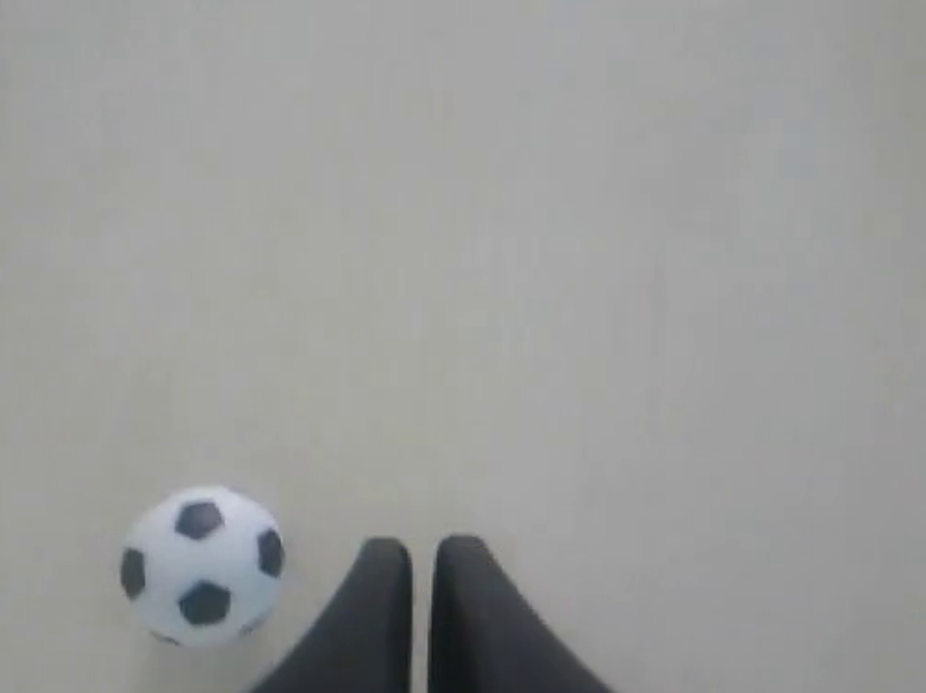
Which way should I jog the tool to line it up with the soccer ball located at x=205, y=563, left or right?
left
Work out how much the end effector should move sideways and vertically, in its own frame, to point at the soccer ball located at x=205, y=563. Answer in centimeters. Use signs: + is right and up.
-4.6, -2.4
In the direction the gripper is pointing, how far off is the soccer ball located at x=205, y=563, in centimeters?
6.2
